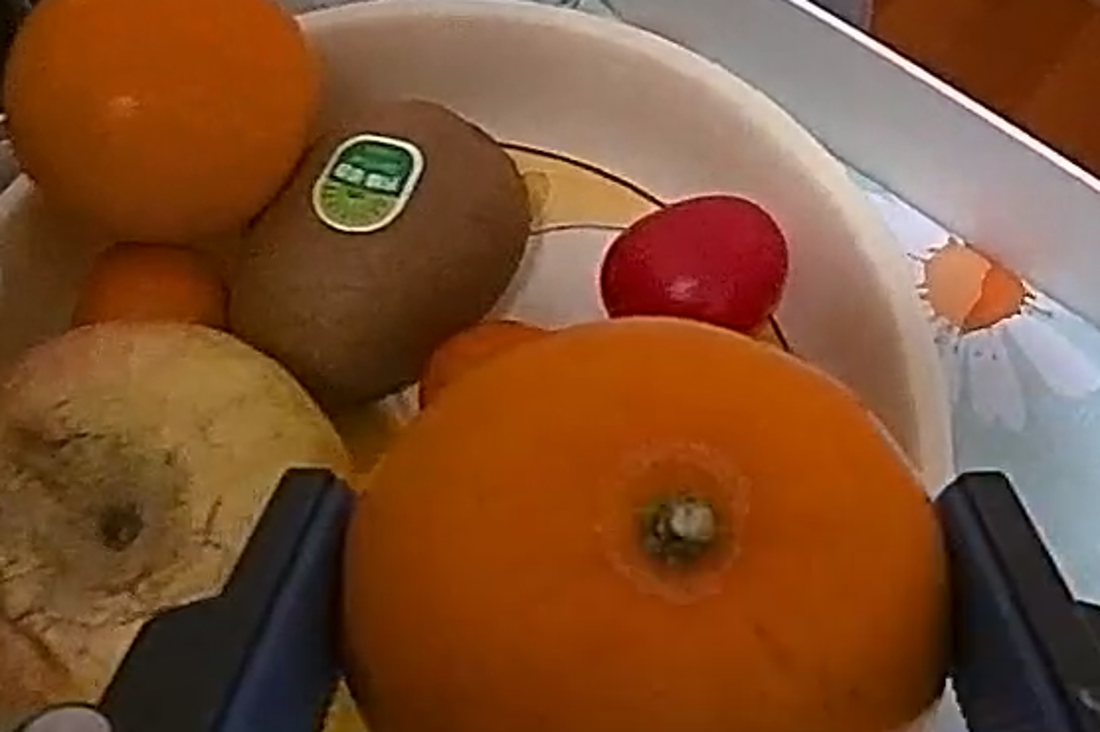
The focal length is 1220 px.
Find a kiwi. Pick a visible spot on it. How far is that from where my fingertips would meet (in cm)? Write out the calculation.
Where the fingertips would meet: pixel (647, 525), depth ~ 12.9 cm
Kiwi: pixel (388, 240), depth ~ 21.3 cm
Forward = object depth - fingertip depth = 21.3 - 12.9 = 8.4 cm
Right of the fingertips ~ -4.5 cm
Down from the fingertips ~ -2.8 cm
Straight-line distance = sqrt(forward**2 + right**2 + down**2) = sqrt(8.4**2 + (-4.5)**2 + (-2.8)**2) = 9.9 cm
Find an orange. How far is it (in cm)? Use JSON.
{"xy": [645, 616], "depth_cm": 8.9}
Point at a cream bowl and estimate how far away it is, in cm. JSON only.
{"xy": [833, 210], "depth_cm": 21.9}
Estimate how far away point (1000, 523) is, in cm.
10.1
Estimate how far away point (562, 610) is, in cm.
9.0
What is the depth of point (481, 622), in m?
0.091
